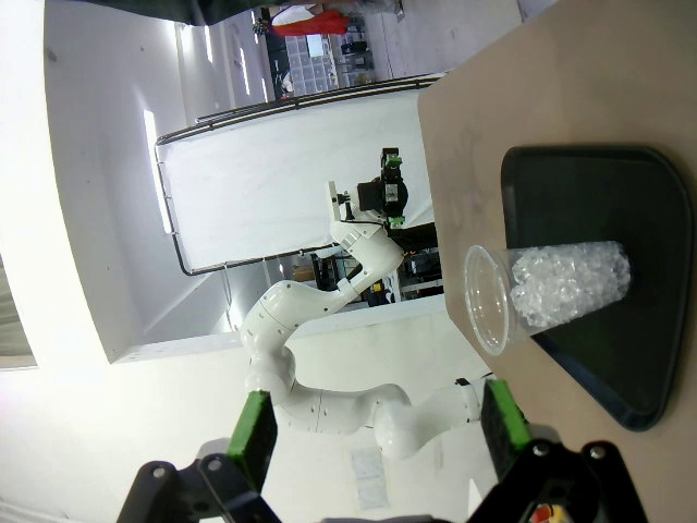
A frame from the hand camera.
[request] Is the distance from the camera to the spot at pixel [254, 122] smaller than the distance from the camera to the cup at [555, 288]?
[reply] No
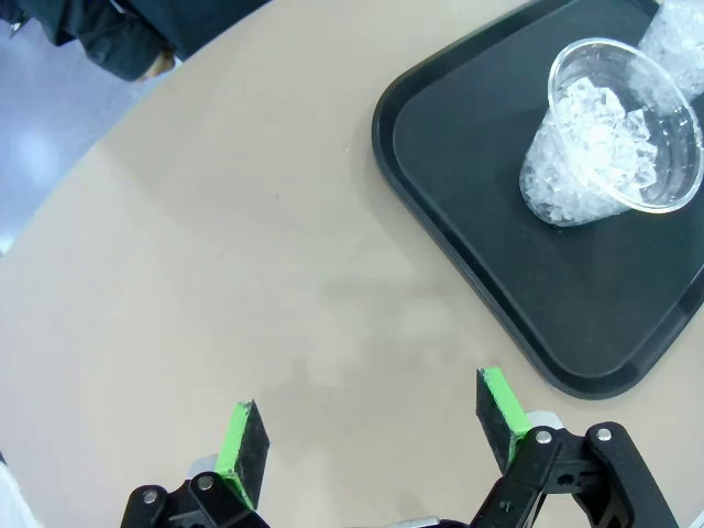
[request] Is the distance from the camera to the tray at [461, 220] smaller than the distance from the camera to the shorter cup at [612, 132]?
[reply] No
